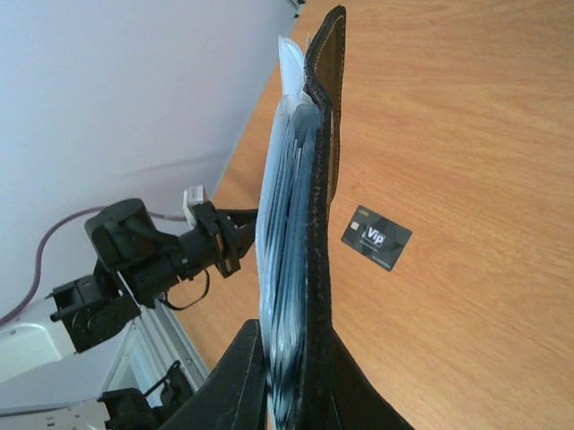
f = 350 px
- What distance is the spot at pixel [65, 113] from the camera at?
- 57.6 centimetres.
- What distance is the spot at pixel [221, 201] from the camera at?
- 68.8 centimetres.
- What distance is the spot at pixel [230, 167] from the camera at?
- 70.0 centimetres.
